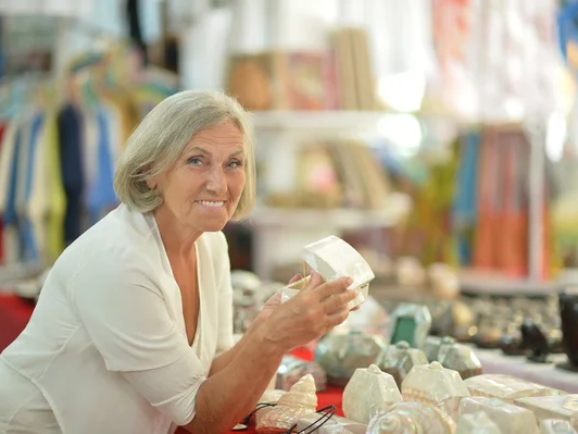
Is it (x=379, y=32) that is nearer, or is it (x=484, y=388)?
(x=484, y=388)

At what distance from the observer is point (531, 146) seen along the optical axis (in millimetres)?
5462

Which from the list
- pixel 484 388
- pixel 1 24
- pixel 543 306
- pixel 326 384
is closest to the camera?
pixel 484 388

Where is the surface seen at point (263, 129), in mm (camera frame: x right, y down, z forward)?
(-162, -551, 5322)

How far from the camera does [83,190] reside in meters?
5.49

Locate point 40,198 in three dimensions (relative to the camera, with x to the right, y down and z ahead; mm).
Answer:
(-1618, -120, 5480)

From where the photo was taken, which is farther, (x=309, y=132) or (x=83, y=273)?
(x=309, y=132)

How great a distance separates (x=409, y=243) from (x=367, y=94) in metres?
1.43

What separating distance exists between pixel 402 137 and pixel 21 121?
2859mm

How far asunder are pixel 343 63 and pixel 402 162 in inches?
64.0

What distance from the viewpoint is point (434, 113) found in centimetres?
547

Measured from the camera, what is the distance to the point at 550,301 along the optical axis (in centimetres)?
333

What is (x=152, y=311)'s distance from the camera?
162cm

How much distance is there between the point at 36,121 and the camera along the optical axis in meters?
5.58

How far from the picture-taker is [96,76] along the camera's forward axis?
5696mm

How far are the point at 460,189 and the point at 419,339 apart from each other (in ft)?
12.4

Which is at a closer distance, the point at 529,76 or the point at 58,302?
the point at 58,302

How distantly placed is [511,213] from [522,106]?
2.78ft

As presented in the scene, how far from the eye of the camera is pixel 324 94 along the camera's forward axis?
5.18m

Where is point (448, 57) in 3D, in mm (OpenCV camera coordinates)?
(973, -976, 5116)

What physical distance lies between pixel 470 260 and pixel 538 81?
1358 mm

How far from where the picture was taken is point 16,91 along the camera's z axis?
6006mm

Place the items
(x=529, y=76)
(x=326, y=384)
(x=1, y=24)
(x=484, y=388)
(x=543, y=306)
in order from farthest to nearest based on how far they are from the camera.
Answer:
(x=1, y=24)
(x=529, y=76)
(x=543, y=306)
(x=326, y=384)
(x=484, y=388)
